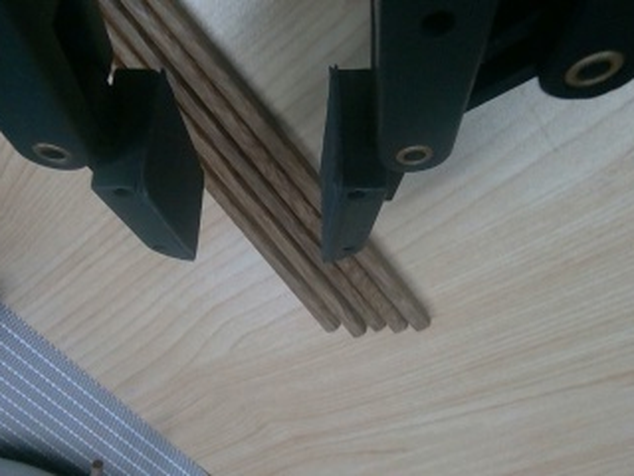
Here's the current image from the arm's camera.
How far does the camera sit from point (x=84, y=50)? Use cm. 6.5 cm
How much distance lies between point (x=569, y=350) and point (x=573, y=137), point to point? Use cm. 8.6 cm
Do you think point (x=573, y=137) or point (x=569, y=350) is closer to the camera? Point (x=573, y=137)
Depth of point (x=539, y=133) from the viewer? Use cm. 13.1 cm
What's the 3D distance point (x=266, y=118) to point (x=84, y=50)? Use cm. 7.3 cm
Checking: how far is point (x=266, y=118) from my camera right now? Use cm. 13.5 cm
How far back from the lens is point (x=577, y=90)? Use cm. 6.1 cm
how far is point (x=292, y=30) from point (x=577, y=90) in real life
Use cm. 8.7 cm
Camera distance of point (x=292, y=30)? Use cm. 12.5 cm
